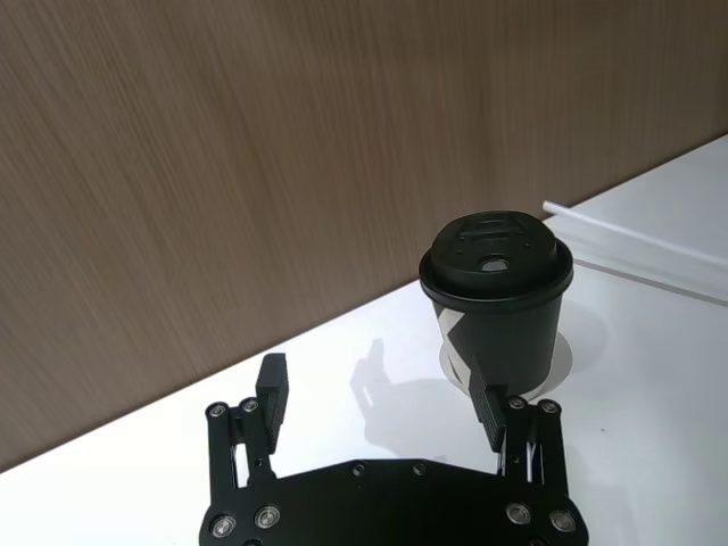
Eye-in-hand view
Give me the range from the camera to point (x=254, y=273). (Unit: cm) About 36.6 centimeters.
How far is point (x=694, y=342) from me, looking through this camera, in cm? About 30.5 centimeters.
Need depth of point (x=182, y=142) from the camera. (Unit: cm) About 30.5 centimeters.
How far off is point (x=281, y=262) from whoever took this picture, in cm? About 37.3 centimeters.
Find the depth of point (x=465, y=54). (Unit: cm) About 38.1 centimeters.
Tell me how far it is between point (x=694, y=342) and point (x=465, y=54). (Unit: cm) About 28.5 centimeters.
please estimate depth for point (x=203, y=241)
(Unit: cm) About 33.6 centimeters.
